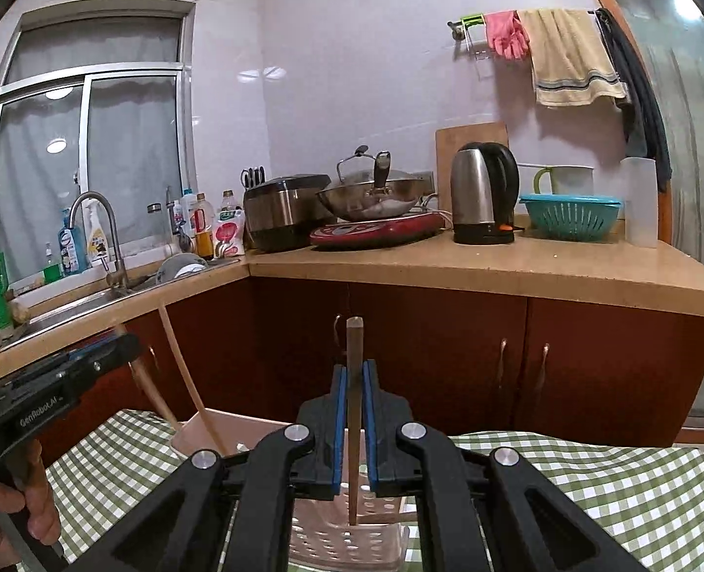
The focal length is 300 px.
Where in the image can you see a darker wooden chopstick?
[353,409]

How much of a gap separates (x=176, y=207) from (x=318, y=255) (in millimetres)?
793

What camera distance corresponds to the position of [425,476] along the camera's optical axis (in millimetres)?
58

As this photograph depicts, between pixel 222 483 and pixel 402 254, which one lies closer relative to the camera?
pixel 222 483

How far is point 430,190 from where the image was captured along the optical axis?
0.989 meters

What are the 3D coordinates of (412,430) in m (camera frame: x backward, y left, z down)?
(-0.075, -0.017, 0.039)

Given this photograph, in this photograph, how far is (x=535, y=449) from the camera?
0.956 feet

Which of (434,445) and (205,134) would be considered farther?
(205,134)

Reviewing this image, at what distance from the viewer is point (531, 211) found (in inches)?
24.86

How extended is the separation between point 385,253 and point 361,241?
9.0 centimetres

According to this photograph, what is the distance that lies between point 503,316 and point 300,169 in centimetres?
124.2

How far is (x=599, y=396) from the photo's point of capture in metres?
0.343

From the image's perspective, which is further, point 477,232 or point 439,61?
point 439,61

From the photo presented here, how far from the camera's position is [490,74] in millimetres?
740

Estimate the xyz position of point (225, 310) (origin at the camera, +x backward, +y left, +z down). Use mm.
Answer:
(-790, 355, 66)

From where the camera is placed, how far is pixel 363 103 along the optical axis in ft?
3.526

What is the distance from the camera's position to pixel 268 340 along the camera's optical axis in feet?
2.926

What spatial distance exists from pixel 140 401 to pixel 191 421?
21.23 inches
